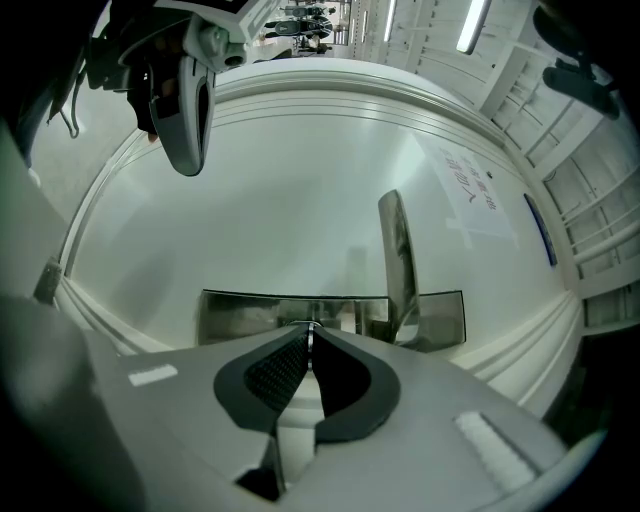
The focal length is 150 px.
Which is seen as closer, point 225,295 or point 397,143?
point 225,295

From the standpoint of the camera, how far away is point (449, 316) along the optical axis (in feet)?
0.467

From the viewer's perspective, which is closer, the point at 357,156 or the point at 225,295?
the point at 225,295

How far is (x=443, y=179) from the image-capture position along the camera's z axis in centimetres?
23.2

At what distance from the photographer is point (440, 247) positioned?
179 millimetres

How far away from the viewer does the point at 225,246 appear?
176 millimetres

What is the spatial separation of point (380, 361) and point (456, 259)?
0.206 m

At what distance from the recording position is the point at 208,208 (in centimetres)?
19.9

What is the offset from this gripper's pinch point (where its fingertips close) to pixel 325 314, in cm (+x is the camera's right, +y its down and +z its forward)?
(1.4, 0.9, 3.8)

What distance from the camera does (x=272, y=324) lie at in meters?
0.140

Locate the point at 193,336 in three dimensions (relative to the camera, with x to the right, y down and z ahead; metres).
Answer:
(-0.146, 0.098, 0.132)

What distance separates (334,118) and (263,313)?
1.434 ft

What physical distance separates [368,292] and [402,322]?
0.071m

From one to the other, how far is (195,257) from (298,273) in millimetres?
144

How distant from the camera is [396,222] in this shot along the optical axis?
11.1cm

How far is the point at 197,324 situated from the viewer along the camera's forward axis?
138mm

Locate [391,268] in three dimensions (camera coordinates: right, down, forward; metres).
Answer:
(0.055, 0.012, 0.107)

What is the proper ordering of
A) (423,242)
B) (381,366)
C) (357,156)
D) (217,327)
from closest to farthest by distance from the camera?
(381,366) → (217,327) → (423,242) → (357,156)

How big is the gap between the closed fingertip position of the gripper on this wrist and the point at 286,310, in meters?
0.048

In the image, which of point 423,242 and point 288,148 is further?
point 288,148

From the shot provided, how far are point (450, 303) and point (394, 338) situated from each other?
0.424ft

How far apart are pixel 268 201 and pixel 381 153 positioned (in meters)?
0.231

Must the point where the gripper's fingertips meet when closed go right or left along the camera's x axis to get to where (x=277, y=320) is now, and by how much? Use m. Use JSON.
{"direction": "left", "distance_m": 0.035}

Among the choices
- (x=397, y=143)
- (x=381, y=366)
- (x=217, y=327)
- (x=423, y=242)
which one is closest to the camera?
(x=381, y=366)

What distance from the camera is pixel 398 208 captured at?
4.43 inches

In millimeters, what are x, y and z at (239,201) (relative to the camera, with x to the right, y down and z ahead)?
(-117, -76, 202)

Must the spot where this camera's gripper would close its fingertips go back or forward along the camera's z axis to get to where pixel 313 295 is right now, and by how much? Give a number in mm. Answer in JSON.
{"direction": "forward", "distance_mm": 50}
